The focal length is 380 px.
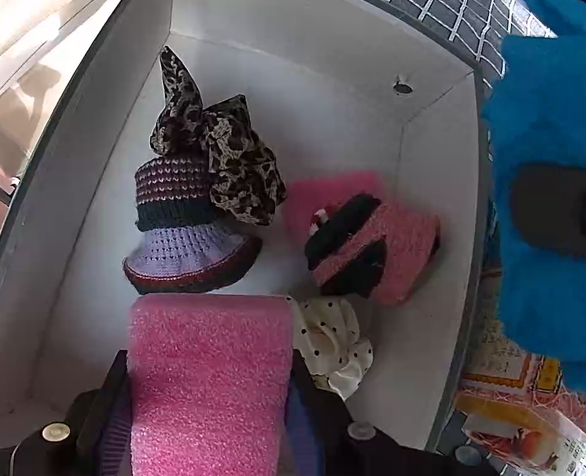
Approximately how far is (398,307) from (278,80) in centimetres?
17.6

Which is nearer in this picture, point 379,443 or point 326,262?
point 379,443

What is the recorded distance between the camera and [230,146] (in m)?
0.168

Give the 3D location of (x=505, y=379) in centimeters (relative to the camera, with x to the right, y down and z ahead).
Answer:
(10.6, 6.3, 15.0)

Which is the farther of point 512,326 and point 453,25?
point 453,25

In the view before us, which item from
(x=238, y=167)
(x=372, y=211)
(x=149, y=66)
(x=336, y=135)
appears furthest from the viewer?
(x=336, y=135)

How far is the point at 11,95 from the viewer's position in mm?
482

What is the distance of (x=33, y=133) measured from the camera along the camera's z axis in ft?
1.604

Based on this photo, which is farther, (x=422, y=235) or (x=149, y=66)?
(x=149, y=66)

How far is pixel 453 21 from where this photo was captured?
361 millimetres

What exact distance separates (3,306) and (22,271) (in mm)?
18

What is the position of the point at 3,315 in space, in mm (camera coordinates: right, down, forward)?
(-114, 30, 114)

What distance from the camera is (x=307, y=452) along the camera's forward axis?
0.255ft

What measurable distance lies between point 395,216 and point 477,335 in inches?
3.16

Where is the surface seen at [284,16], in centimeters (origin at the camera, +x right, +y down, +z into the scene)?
(0.2, -14.6, 21.7)

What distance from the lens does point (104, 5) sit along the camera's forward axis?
1.836ft

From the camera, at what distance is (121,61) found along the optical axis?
0.167 meters

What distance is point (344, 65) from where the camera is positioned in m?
0.251

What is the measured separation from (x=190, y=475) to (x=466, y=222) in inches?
6.91

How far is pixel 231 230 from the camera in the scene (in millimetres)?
190

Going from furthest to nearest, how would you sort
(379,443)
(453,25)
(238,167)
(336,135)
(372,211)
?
(453,25) > (336,135) > (372,211) > (238,167) > (379,443)

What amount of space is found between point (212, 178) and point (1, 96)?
59.2 centimetres

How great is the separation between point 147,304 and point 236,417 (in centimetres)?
4.1
